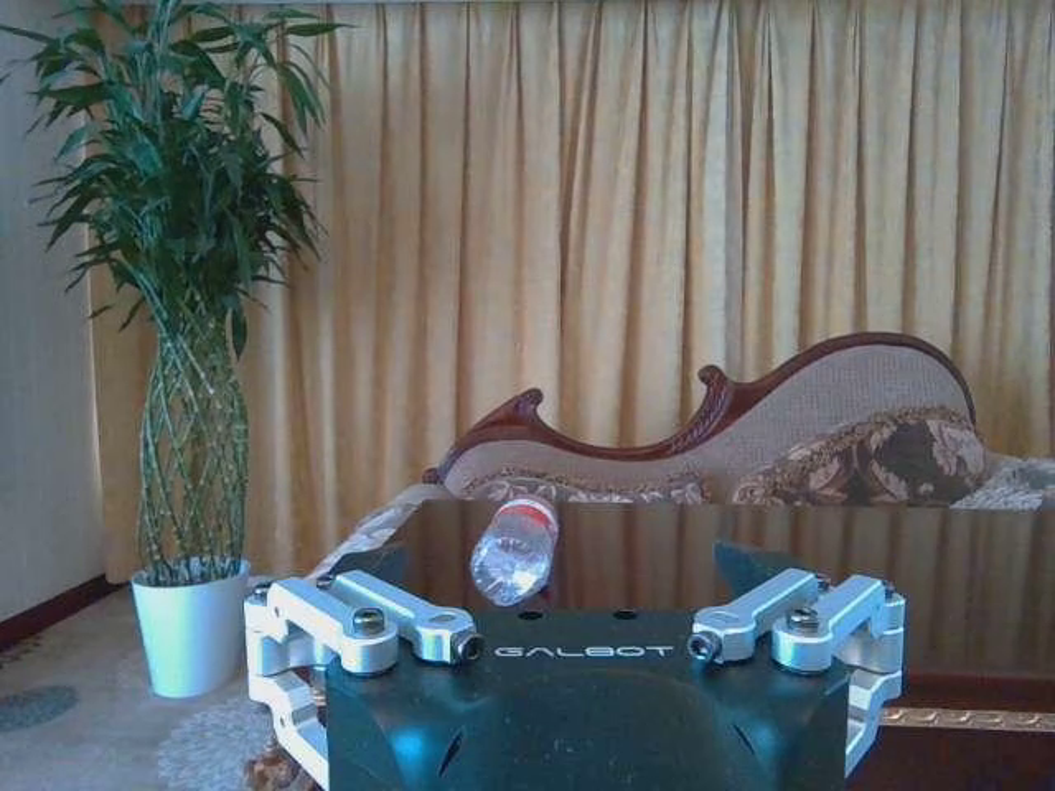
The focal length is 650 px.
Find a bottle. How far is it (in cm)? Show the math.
Location: (513, 551)
Edge pixels: (476, 545), (552, 558)
Apparent span = √((552 − 476)² + (558 − 545)²) = 77 px
True span ≈ 6.3 cm
Depth = focal length × true span / apparent span = 650 × 6.3 / 77 = 53.2 cm
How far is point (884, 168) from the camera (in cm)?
248.8
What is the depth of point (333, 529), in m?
2.608
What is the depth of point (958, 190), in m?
2.479
